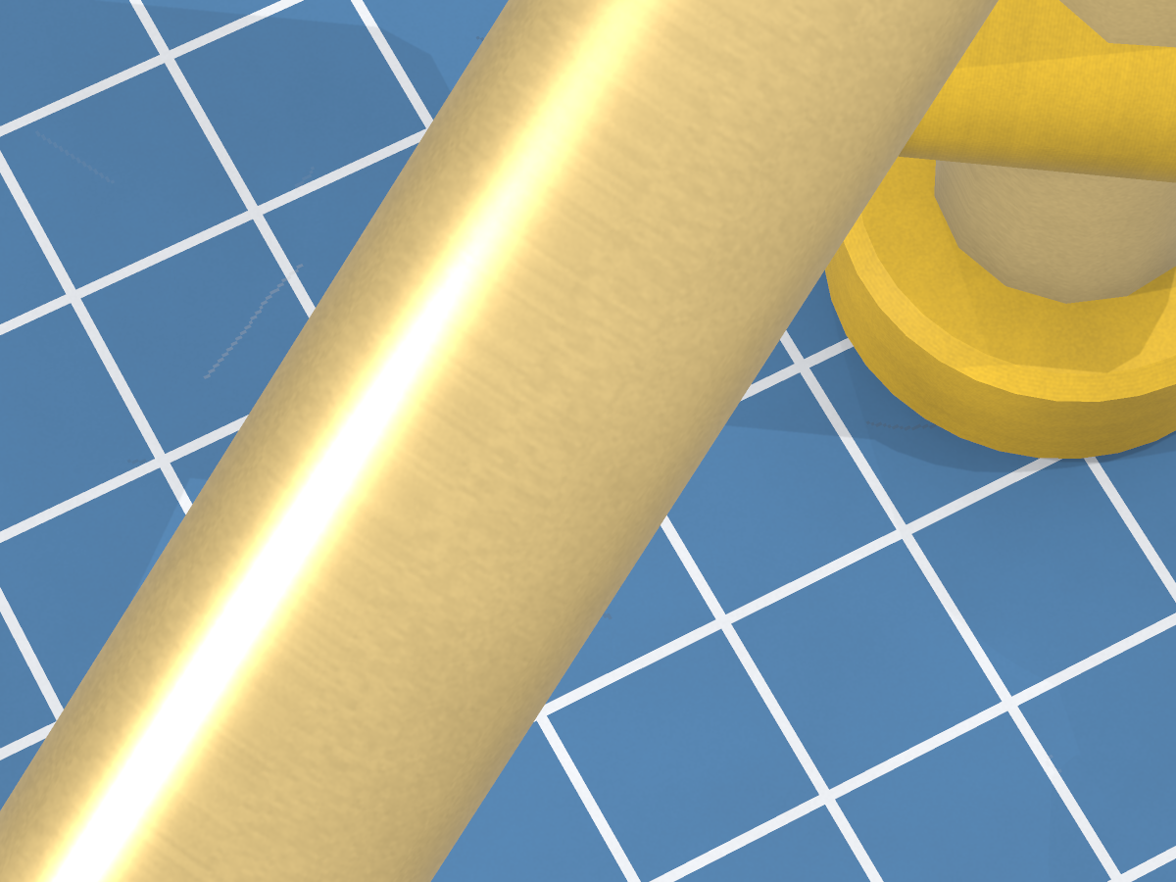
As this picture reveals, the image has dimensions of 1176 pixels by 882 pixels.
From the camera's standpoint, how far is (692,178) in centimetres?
50.8

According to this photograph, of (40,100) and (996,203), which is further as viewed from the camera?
(40,100)

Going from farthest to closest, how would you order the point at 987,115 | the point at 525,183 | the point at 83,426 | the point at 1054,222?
1. the point at 83,426
2. the point at 1054,222
3. the point at 987,115
4. the point at 525,183

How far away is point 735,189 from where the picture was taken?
509 millimetres

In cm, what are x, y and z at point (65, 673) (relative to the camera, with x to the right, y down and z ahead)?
(-10.1, 4.5, 79.3)

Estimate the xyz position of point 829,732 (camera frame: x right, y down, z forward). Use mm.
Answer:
(46, 56, 792)

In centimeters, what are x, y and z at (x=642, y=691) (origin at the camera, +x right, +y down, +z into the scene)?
(1.0, 4.8, 79.5)

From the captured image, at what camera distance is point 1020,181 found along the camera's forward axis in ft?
2.485

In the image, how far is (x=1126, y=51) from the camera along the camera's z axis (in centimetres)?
70.3

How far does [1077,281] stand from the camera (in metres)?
0.784

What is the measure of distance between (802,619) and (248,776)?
0.970 ft

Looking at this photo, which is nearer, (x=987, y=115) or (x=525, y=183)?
(x=525, y=183)

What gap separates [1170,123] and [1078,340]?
85 mm

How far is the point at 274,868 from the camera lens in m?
0.521

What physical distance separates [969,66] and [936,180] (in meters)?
0.093

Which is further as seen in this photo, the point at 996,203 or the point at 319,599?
the point at 996,203

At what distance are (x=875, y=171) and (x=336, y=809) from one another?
0.106 metres

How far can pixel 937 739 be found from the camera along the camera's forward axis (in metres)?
0.792

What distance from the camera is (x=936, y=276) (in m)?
0.794

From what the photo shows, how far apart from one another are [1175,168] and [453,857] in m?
0.189

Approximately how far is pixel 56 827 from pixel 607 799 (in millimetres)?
268

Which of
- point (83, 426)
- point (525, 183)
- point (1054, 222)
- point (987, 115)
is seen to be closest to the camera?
point (525, 183)

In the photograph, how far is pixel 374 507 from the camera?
0.515m
